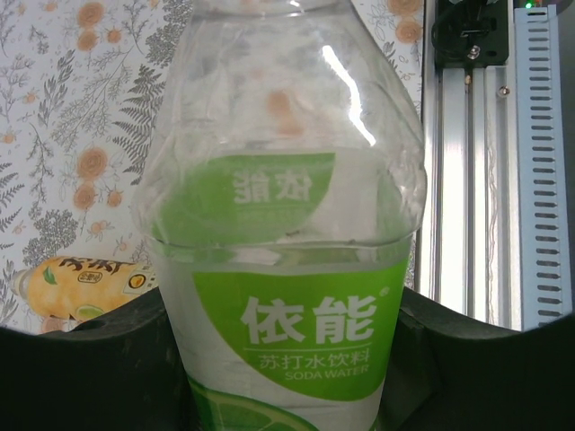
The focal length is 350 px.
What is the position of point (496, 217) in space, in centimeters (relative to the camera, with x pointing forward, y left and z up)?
(33.3, -20.2, -0.1)

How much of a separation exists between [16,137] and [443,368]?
1.788 ft

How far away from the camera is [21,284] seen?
0.343 meters

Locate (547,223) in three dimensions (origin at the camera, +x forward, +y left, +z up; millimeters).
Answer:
(324, -245, -6)

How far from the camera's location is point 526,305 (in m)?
0.313

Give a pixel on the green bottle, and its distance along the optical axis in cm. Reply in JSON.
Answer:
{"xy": [287, 270], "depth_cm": 6.5}

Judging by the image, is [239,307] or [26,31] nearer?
[239,307]

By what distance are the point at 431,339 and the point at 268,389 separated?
0.036 metres

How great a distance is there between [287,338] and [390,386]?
0.112 ft

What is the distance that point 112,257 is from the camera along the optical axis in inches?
15.22

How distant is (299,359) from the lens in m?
0.073

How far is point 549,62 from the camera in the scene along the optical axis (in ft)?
1.167

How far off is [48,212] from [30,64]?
215 millimetres

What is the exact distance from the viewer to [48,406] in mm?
45

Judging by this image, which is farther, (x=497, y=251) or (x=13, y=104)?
(x=13, y=104)

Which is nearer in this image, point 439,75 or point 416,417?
point 416,417

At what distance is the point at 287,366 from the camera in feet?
0.242

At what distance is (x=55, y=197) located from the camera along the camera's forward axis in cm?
41.4
